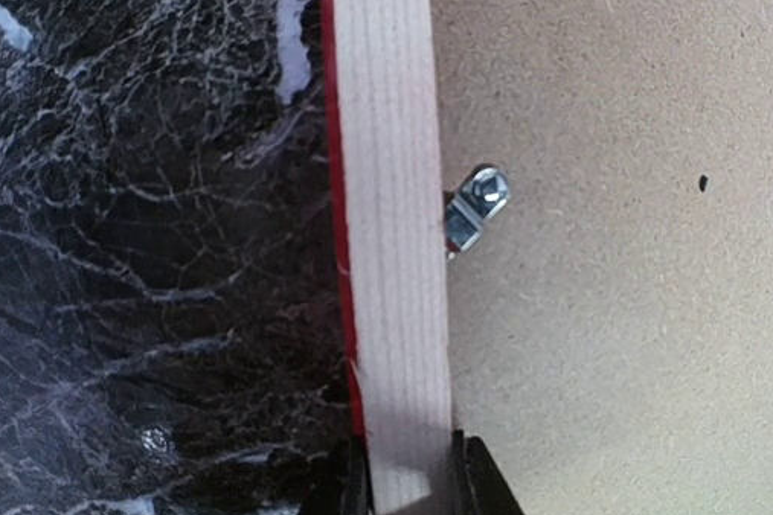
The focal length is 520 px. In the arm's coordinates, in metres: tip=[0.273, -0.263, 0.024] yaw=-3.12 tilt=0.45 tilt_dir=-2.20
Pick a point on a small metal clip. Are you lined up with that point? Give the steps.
Small metal clip: pixel (474, 204)
Going straight down, the gripper lands at: (404, 452)
Gap right in the picture ≈ 0.013 m
Gap up in the picture ≈ 0.051 m
Picture right, in the arm's axes = (cos(yaw), sin(yaw)) = (cos(-3.12), sin(-3.12)) = (-1.000, -0.022)
Picture up, in the arm's axes = (-sin(yaw), cos(yaw)) = (0.022, -1.000)
Move = gap right × picture right + gap up × picture up = 0.013 × (-1.000, -0.022) + 0.051 × (0.022, -1.000) = (-0.012, -0.051) m
New position = tip + move = (0.273, -0.263) + (-0.012, -0.051) = (0.261, -0.314) m
Length of the move = √((-0.012)² + (-0.051)²) = 0.052 m
Lined up (within 0.02 m)? 0.052 ≥ 0.02, so no
